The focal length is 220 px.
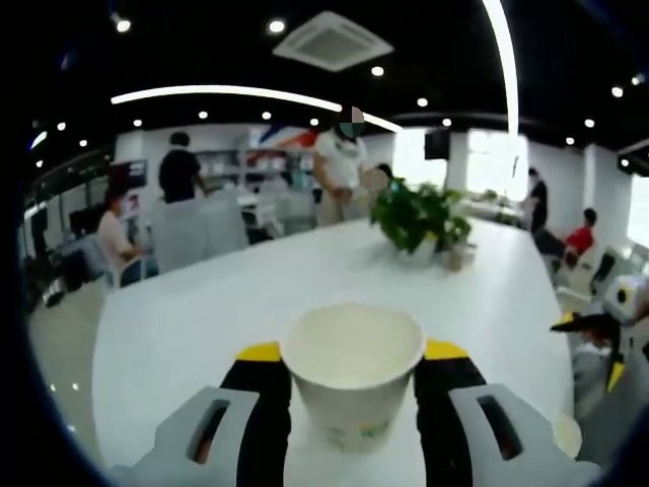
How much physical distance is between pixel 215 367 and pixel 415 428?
35.2 cm

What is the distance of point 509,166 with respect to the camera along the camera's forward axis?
3631mm

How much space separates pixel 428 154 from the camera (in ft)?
6.756

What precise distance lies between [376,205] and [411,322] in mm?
666

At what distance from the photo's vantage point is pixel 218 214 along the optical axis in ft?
2.740

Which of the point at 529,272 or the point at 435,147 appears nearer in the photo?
the point at 529,272

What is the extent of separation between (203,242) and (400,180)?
84.4cm

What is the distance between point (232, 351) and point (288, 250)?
58.1cm

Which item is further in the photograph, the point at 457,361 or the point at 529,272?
the point at 529,272

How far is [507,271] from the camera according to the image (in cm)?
69.2

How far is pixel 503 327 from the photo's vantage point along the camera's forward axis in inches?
15.85

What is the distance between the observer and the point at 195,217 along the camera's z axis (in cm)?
75.0

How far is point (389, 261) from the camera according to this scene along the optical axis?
2.617 ft

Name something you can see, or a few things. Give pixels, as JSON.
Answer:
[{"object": "paper cup", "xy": [351, 375]}]

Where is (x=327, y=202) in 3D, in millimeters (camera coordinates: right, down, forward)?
(-138, -337, 1515)

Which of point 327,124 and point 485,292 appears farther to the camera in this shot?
point 327,124

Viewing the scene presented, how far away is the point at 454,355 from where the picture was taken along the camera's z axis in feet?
0.247

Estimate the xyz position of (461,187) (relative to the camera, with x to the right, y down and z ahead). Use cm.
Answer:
(277.8, -150.5, 453.0)
